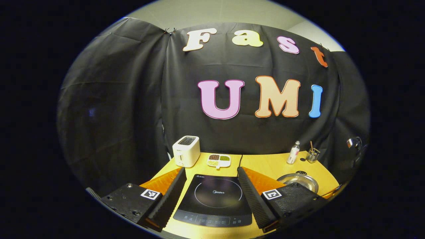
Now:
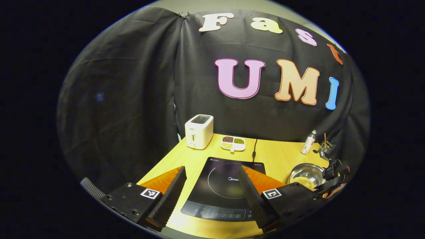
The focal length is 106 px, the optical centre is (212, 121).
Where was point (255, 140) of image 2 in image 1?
[241, 156]
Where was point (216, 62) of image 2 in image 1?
[199, 84]
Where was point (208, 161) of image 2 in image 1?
[195, 177]
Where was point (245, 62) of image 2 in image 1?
[226, 83]
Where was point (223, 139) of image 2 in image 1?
[210, 157]
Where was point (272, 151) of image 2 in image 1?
[257, 165]
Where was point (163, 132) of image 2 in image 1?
[154, 152]
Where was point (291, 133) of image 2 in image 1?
[275, 145]
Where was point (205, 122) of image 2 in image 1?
[190, 144]
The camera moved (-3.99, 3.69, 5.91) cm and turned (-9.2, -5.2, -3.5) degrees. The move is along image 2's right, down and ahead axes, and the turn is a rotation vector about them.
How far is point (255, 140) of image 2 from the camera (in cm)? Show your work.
Match in image 1: (241, 156)
Lens distortion: too large to triangulate
Estimated depth ≈ 71.4 cm
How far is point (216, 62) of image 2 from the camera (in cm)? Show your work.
Match in image 1: (199, 84)
Lens distortion: too large to triangulate
Estimated depth ≈ 63.9 cm
